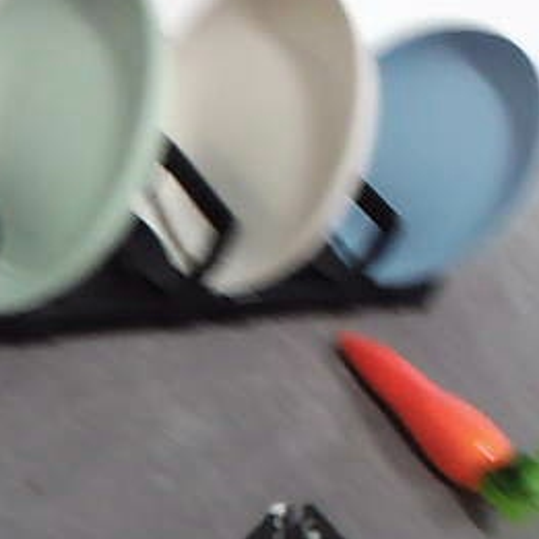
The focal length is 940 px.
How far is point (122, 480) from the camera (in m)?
0.463
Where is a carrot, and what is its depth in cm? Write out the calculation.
Position in the image: (455, 434)
Endpoints: (428, 459), (463, 400)
Span in the image = √((463 − 428)² + (459 − 400)²) = 69 px
Physical span ≈ 4.2 cm
Depth = focal length × physical span ÷ span in the image = 940 × 4.2 ÷ 69 = 57.2 cm
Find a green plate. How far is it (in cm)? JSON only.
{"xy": [46, 89], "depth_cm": 52.1}
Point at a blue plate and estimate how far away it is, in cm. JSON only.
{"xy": [459, 141], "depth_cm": 67.3}
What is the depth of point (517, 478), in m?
0.534
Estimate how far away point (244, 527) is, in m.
0.469
